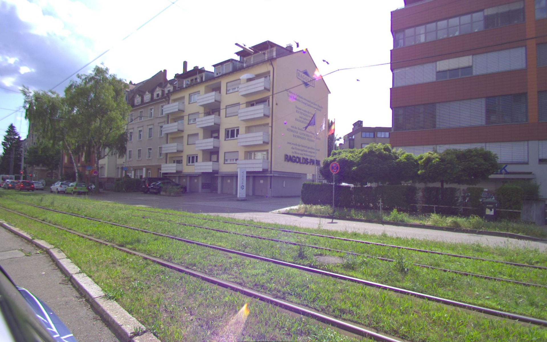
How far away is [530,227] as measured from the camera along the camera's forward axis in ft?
35.5

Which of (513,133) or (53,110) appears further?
(53,110)

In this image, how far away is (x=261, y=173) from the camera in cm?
3082

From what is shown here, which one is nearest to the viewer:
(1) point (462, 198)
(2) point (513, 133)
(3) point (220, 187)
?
(1) point (462, 198)

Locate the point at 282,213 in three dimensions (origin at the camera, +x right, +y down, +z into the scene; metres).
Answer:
(0.76, 2.50, 16.71)

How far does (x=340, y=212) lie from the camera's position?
16.0 meters

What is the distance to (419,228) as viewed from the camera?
12.2 metres

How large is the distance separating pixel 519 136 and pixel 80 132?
45.4 metres

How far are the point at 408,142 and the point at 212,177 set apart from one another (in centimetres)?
2408

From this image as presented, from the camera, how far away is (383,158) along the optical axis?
1738 cm

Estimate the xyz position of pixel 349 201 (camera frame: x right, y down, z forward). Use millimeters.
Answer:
(5174, 1990, 18323)

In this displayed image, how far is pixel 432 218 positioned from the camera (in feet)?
42.5

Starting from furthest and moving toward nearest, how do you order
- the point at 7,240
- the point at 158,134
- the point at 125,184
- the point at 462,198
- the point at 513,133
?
the point at 158,134 > the point at 125,184 > the point at 513,133 > the point at 462,198 > the point at 7,240

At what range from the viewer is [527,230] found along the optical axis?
10.6 metres

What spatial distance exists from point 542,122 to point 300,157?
870 inches

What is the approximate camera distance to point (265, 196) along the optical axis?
3078 centimetres

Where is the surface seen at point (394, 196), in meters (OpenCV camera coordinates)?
(7.31, 1.50, 16.63)

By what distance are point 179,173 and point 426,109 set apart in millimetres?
31386

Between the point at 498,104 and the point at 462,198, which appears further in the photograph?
the point at 498,104

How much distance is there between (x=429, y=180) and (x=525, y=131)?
16.6 m

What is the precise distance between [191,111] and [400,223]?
108ft

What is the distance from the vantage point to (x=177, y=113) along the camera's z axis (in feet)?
133
